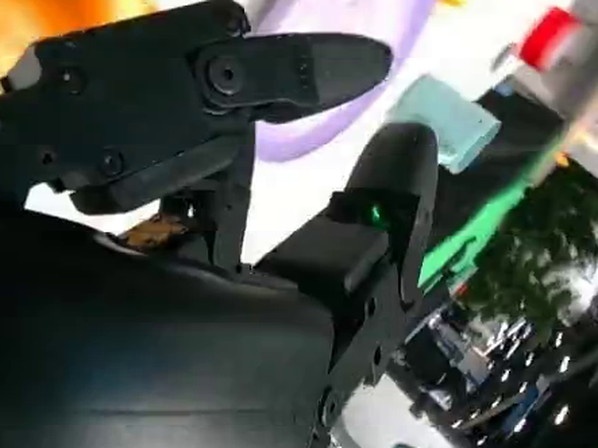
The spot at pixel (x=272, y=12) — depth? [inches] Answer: 11.8 inches
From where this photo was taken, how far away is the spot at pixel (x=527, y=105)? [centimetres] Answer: 118.4 centimetres
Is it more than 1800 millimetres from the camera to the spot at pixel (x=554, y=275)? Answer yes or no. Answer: yes
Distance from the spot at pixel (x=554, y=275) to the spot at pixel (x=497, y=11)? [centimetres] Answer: 390.1 centimetres
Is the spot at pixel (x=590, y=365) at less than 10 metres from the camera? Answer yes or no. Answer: yes
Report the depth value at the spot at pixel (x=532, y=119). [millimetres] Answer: 1158 millimetres
